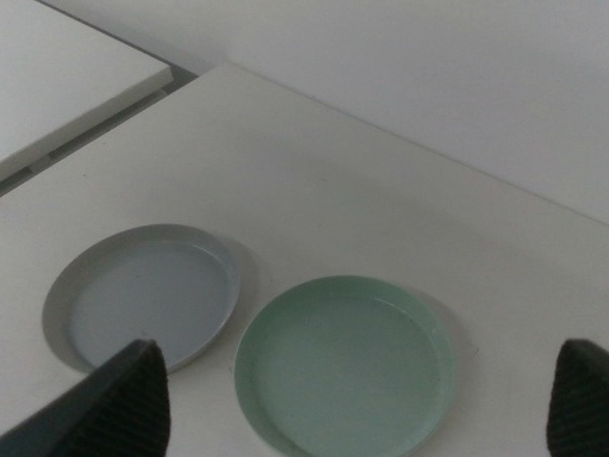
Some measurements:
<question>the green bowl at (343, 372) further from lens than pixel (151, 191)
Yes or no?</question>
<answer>no</answer>
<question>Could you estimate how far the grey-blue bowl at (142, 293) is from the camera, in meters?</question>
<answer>~0.620 meters</answer>
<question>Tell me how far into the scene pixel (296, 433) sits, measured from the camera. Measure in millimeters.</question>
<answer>~507 millimeters</answer>
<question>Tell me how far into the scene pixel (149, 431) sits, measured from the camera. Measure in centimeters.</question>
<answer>~10.8 centimeters</answer>
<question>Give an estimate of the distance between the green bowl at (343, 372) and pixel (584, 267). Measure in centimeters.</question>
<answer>~26.1 centimeters</answer>
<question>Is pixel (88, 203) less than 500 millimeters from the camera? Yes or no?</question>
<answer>no</answer>
